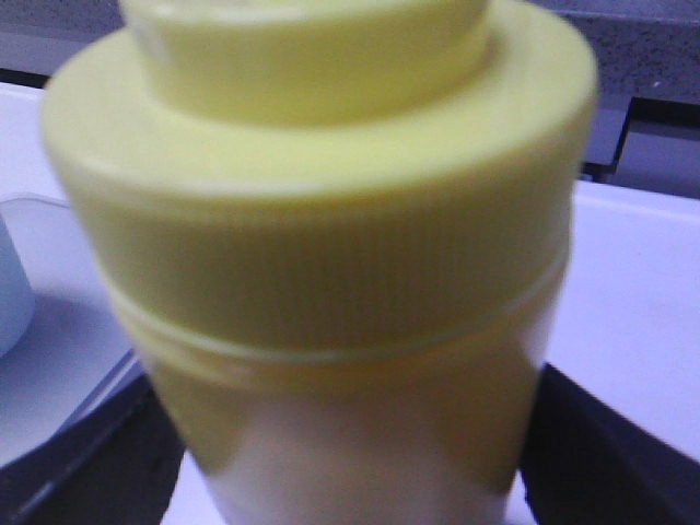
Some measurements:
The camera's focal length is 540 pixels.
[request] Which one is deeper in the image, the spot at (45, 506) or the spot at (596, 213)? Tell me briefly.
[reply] The spot at (596, 213) is deeper.
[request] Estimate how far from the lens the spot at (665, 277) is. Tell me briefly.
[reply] I'd estimate 25.9 cm.
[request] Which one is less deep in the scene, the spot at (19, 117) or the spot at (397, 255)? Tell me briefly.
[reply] Looks like the spot at (397, 255).
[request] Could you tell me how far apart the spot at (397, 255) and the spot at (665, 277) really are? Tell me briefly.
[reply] About 24.5 cm, straight-line.
